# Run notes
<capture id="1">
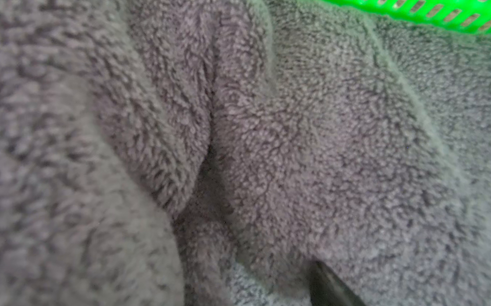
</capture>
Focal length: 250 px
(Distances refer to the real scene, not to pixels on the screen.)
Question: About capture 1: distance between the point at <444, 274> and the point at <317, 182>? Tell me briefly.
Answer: Just about 0.048 m.

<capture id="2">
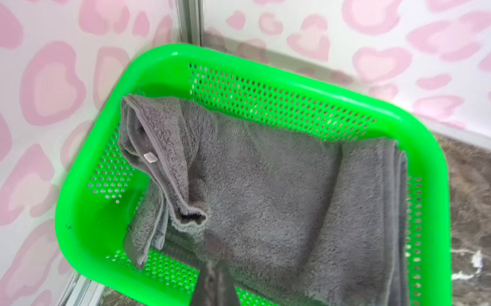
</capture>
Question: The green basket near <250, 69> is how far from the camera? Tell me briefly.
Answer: 0.305 m, roughly.

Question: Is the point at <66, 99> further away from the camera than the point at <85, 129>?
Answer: No.

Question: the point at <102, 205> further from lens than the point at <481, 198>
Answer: No.

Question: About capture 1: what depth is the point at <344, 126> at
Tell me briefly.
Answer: Close to 0.093 m.

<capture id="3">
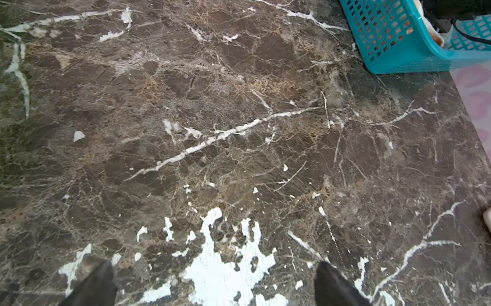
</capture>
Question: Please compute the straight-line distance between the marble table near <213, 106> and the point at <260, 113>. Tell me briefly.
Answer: Just about 0.064 m.

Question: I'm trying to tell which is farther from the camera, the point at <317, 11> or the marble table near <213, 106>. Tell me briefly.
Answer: That would be the point at <317, 11>.

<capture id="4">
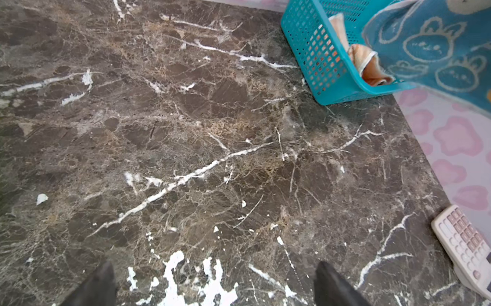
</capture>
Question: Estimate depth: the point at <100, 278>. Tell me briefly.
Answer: 0.080 m or so.

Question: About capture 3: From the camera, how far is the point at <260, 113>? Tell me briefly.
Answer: I'd say 0.317 m.

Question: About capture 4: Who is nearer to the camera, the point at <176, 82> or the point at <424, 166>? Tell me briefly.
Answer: Pretty sure it's the point at <176, 82>.

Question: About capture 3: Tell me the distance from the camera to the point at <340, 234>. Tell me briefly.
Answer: I'd say 0.334 m.

